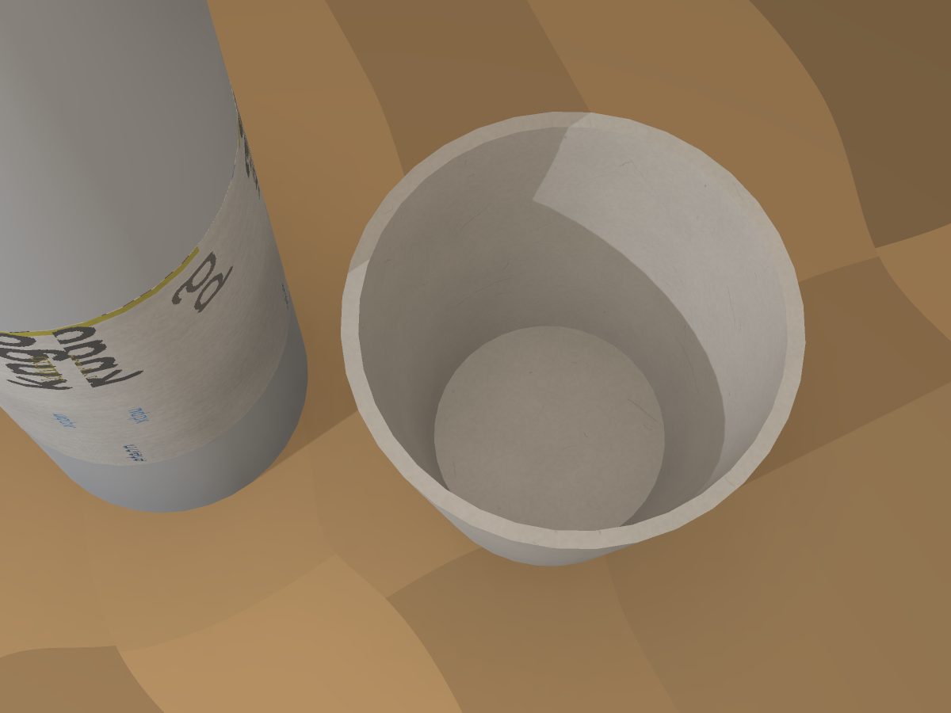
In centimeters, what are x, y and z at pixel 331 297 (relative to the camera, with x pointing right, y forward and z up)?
(-3.2, 34.7, 1.3)

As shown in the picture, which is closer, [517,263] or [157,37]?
[157,37]

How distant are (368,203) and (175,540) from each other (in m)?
0.087

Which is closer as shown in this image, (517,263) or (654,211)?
(654,211)

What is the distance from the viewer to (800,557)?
330 mm

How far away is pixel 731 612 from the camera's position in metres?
0.326

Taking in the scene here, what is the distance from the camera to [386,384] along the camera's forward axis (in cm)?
28.3

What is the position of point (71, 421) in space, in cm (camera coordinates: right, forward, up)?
(-6.9, 26.6, -1.1)

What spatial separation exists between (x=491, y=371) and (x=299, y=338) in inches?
1.69

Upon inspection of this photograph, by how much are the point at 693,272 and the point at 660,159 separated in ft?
0.092

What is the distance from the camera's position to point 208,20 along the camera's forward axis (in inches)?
8.32

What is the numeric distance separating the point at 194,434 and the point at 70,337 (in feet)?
0.206

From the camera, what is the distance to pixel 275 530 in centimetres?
33.0

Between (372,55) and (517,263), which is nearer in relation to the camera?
(517,263)

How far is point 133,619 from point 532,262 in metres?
0.111

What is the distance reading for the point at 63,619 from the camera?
324 mm

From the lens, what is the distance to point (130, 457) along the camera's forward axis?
0.288 metres

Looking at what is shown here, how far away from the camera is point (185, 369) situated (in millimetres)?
257

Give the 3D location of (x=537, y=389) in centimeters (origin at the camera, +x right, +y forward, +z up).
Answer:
(1.3, 33.6, -0.7)

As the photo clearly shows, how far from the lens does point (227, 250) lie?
0.787 ft

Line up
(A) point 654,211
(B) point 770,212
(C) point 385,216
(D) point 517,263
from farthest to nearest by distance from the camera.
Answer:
(B) point 770,212, (D) point 517,263, (A) point 654,211, (C) point 385,216

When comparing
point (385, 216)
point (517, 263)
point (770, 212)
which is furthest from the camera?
point (770, 212)

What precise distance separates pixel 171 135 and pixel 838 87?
0.680 feet
